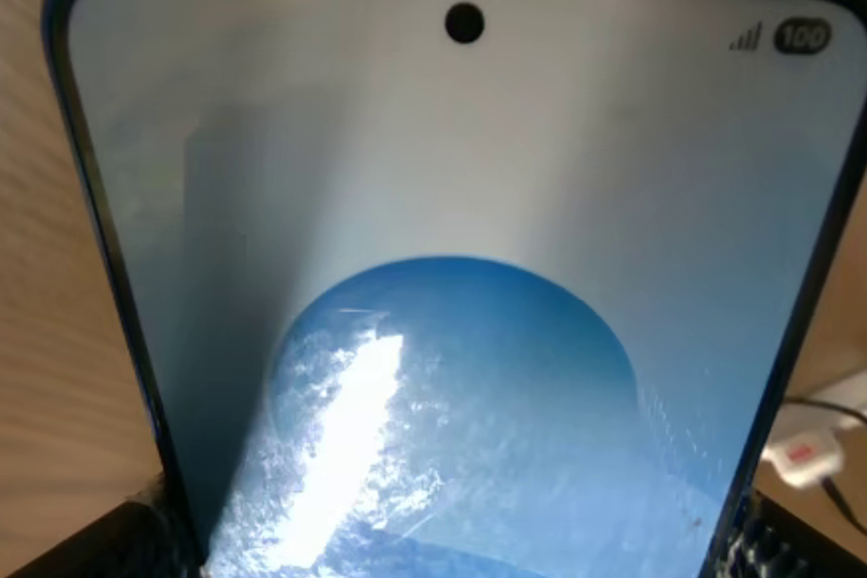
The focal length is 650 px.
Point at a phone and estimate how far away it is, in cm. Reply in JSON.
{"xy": [474, 175], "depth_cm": 6.7}
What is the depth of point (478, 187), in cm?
6.8
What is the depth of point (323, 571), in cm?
9.4
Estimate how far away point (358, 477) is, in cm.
8.6
